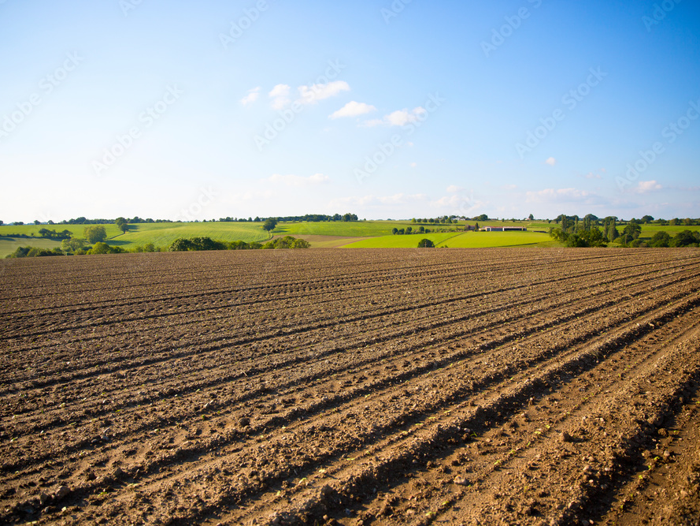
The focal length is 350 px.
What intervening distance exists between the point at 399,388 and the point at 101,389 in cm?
607

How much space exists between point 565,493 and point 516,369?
3.72m

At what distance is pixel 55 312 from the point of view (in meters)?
14.1

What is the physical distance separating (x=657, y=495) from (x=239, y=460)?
5282 millimetres

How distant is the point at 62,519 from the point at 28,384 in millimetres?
4810

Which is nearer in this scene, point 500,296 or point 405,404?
point 405,404

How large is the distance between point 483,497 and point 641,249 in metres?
56.2

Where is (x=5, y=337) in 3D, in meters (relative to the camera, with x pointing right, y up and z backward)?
(-10.68, -2.31, -10.82)

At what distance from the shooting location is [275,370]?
8.04m

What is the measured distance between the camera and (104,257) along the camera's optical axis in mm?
46332

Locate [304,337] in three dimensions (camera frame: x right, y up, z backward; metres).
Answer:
(-1.36, -2.21, -10.49)

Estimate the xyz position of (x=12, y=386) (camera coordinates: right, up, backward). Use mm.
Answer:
(-7056, -2571, -7280)

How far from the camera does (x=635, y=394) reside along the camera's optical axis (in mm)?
6628

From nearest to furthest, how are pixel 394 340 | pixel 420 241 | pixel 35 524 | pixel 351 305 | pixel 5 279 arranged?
pixel 35 524
pixel 394 340
pixel 351 305
pixel 5 279
pixel 420 241

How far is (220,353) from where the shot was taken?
9.11 meters

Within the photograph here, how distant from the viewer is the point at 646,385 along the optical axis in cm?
699

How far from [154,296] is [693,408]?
1922 centimetres

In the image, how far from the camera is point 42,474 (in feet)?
15.5

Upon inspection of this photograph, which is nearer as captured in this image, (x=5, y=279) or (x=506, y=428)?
(x=506, y=428)

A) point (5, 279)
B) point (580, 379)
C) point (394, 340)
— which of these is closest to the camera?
point (580, 379)

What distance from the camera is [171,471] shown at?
4759 millimetres

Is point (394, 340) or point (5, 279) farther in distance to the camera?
point (5, 279)

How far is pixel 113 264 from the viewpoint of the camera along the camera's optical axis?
35.2 meters
